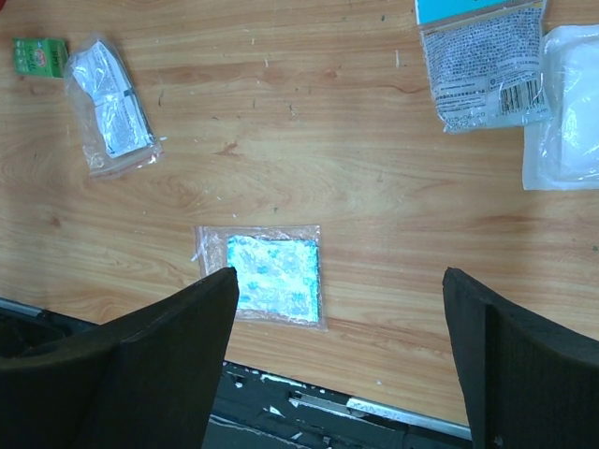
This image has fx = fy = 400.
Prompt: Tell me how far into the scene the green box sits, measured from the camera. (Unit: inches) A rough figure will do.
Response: 15

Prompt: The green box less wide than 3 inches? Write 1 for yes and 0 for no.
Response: 1

